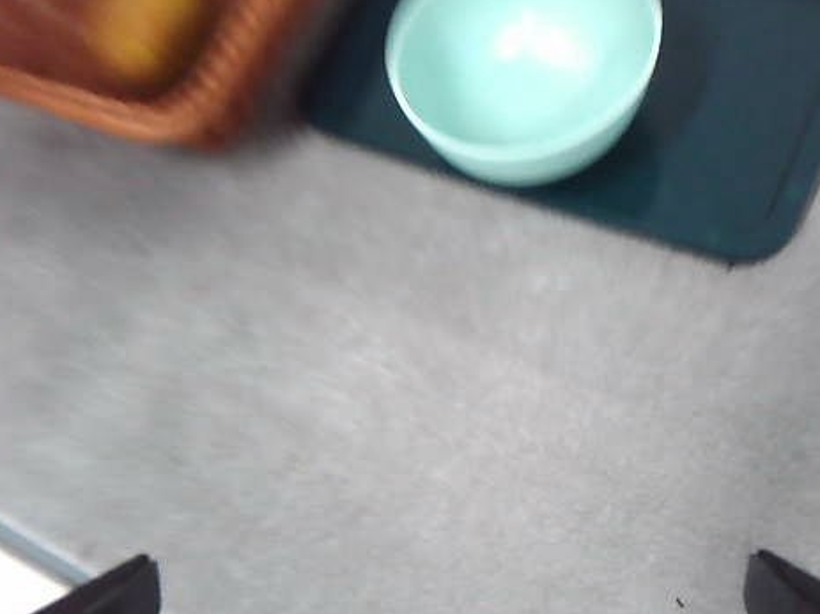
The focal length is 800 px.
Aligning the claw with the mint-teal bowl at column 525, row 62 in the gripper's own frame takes 1.4in right and 3.1in up.
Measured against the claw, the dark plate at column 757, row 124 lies right.
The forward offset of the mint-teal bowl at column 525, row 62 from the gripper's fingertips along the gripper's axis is 12.9in.
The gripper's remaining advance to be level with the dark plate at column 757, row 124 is 11.3in.
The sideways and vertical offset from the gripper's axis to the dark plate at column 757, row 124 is 5.6in right and 2.0in up.
